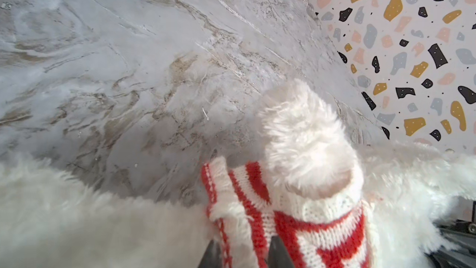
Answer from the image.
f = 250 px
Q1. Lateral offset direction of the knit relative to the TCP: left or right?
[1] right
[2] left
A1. 1

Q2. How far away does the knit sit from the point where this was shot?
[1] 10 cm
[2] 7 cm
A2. 1

